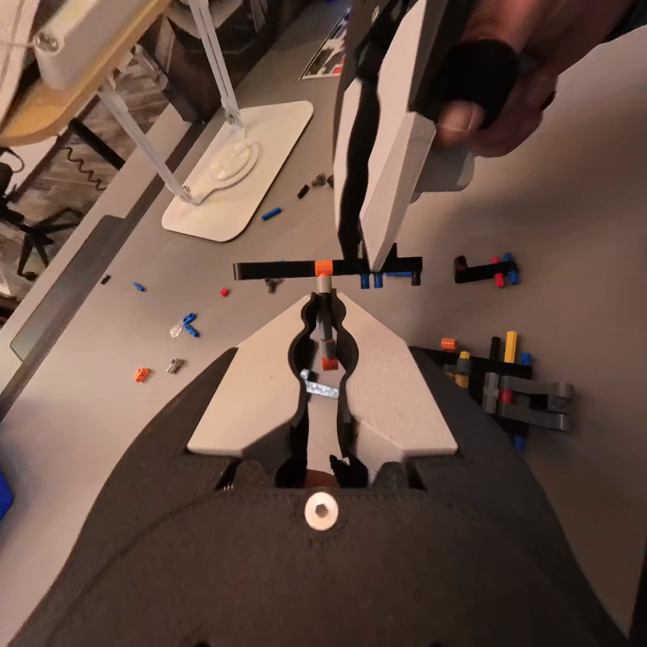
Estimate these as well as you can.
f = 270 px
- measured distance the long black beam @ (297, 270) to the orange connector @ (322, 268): 1.3 centimetres.
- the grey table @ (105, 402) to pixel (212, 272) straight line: 18.3 centimetres.
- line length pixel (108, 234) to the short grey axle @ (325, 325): 48.9 centimetres.
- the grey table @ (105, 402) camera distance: 29.6 centimetres.
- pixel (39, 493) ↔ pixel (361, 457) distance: 39.5 centimetres.
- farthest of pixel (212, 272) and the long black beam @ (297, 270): Pixel (212, 272).
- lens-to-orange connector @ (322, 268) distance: 13.2 centimetres.
